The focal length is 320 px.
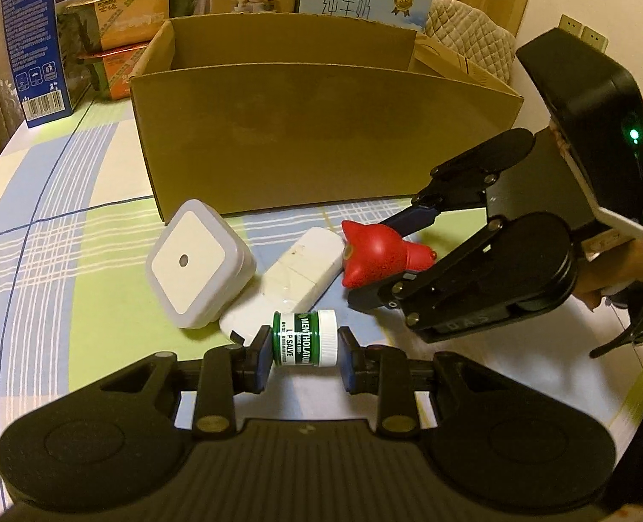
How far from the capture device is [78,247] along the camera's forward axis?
0.207m

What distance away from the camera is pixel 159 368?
82mm

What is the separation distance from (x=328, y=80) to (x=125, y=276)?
0.643 ft

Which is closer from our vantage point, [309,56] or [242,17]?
[242,17]

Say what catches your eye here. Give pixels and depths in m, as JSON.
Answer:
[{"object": "checked tablecloth", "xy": [59, 241], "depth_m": 0.207}, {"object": "square white plug-in light", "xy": [195, 258], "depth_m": 0.172}, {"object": "long white block", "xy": [301, 266], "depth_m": 0.214}, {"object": "open cardboard box", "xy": [314, 135], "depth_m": 0.211}, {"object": "small green lip salve jar", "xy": [304, 338], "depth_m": 0.141}]

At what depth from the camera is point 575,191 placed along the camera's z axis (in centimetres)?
10.4

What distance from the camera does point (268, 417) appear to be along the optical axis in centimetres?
16.3

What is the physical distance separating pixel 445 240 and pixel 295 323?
0.614ft

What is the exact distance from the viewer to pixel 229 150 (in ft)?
0.662

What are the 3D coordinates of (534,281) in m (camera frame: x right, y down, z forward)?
(0.084, 0.008, 0.104)

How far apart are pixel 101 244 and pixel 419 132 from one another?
0.276 metres

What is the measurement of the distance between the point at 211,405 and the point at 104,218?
0.243m

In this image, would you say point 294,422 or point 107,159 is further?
point 107,159

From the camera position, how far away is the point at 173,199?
0.720 ft

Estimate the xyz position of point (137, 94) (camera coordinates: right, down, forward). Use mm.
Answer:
(-108, -99, 146)

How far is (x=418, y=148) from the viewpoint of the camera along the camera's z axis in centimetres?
25.1

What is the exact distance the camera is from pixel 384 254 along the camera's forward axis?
0.667 feet
